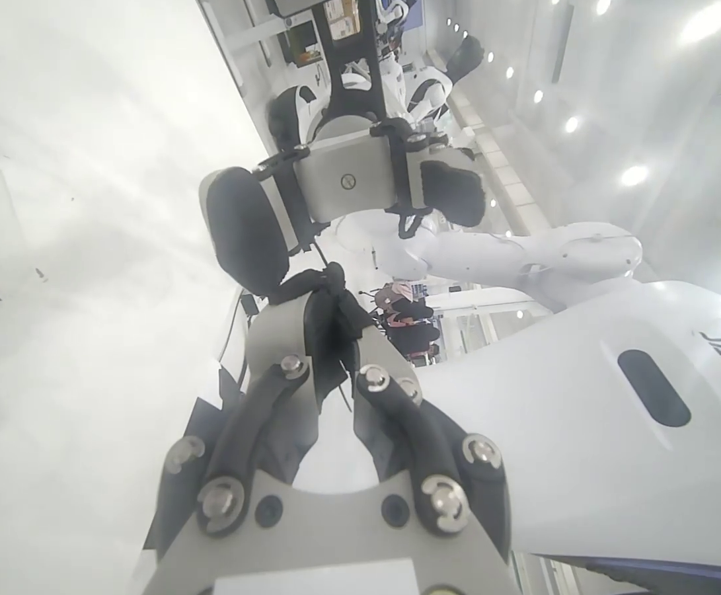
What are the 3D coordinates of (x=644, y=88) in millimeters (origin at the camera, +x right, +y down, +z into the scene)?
(3313, -2448, 3769)

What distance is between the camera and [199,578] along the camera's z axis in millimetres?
46

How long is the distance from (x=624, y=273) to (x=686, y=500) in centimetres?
28.3

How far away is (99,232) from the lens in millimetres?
269

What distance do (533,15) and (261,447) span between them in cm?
692.9

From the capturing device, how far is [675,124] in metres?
3.594

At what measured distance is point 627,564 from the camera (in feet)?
0.869

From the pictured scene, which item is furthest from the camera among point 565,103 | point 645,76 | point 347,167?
point 565,103

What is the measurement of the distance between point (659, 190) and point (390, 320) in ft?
11.927

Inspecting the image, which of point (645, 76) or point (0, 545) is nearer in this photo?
point (0, 545)

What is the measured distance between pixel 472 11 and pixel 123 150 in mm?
7435

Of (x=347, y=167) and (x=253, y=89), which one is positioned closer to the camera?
(x=347, y=167)

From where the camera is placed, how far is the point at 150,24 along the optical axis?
1.207 ft

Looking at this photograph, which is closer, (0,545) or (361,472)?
(0,545)

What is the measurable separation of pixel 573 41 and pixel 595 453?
6.123 m

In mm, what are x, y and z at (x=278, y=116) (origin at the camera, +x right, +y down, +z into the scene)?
(-611, -1316, 2123)

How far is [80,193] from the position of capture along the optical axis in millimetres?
256

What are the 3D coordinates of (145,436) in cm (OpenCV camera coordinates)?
(-22.3, 14.3, 28.6)

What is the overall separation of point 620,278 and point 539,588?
4.742m

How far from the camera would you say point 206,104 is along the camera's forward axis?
460mm

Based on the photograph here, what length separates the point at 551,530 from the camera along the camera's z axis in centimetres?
28.3

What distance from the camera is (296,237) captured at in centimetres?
17.7

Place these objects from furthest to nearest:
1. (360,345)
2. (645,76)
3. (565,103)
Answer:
1. (565,103)
2. (645,76)
3. (360,345)
